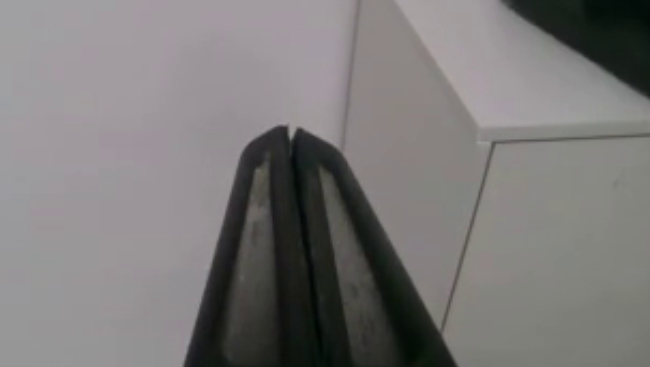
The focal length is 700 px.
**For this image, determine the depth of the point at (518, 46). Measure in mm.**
465 millimeters

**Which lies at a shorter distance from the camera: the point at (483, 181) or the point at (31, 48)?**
the point at (483, 181)

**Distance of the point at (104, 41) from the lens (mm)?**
598 millimeters

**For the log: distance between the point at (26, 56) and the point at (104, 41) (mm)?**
70 millimeters

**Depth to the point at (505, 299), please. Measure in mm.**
472 millimeters

